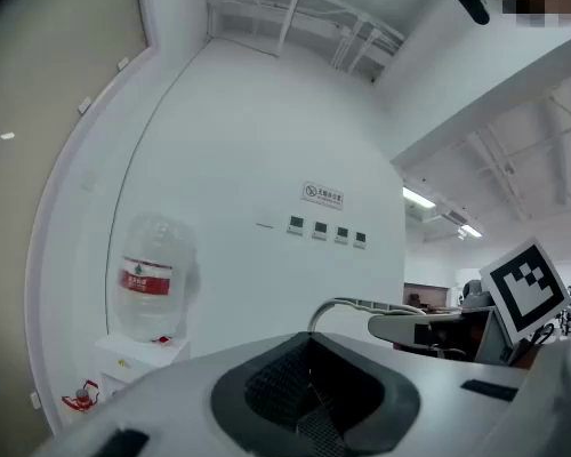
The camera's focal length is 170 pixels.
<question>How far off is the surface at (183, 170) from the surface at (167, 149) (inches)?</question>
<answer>5.9</answer>
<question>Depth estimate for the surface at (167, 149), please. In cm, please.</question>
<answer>68.1</answer>
